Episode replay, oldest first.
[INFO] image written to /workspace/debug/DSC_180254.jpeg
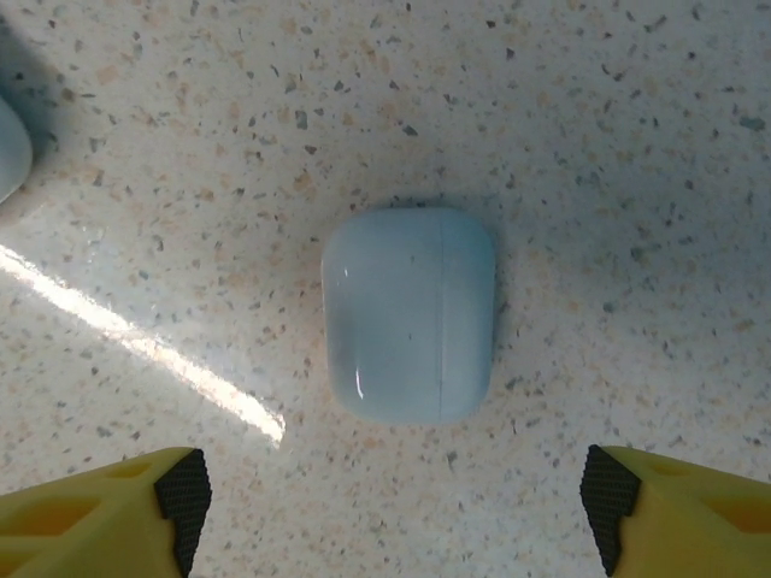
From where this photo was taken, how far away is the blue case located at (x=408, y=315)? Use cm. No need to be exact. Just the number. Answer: 12
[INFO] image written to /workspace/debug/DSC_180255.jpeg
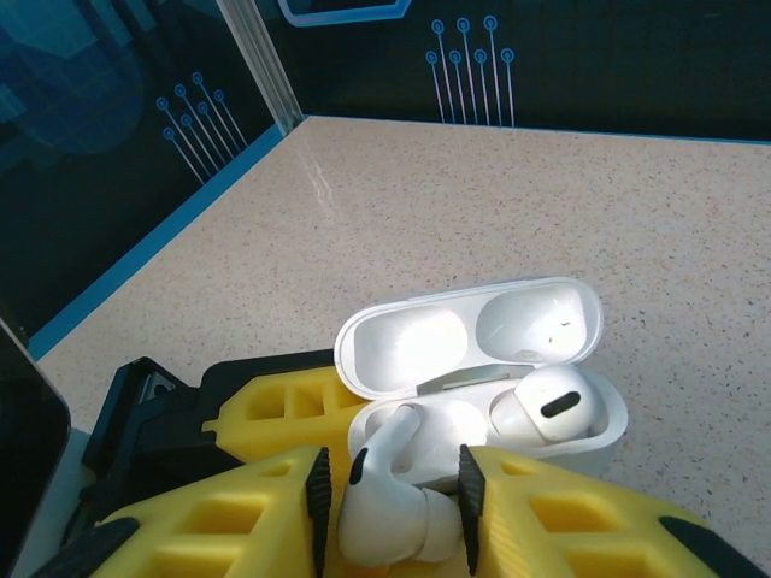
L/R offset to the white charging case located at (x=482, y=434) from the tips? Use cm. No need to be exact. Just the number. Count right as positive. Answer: 2
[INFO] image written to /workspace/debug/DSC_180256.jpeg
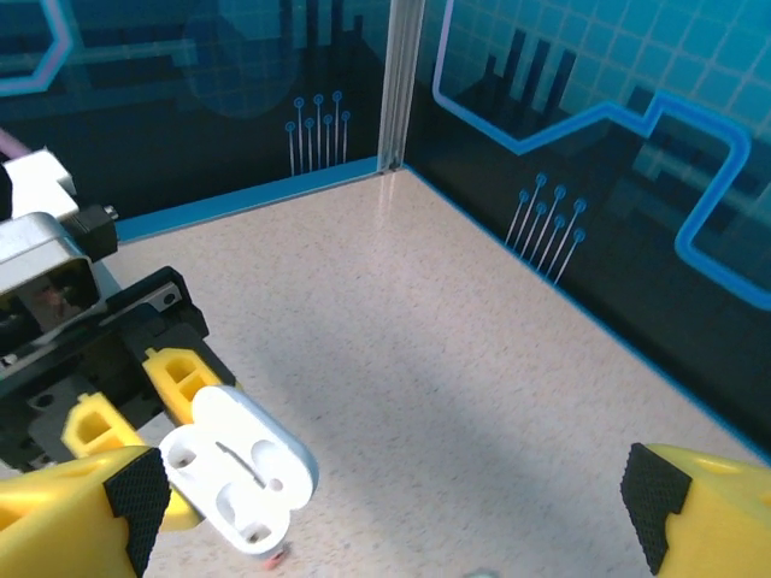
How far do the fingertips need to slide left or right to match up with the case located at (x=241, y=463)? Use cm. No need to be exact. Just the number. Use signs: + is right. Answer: -6
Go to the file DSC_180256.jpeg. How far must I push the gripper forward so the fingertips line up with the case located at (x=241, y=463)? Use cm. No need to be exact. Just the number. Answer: 6
